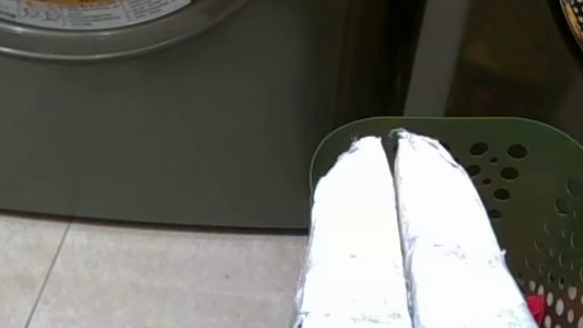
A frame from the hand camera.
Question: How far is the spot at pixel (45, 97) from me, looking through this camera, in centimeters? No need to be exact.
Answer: 77

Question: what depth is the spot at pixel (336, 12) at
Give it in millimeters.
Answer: 676

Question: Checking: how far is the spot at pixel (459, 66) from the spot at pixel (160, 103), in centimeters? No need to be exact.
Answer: 32

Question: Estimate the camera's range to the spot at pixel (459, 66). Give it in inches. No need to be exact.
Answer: 27

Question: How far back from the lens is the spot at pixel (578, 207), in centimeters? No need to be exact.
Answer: 65

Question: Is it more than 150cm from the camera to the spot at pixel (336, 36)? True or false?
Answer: False

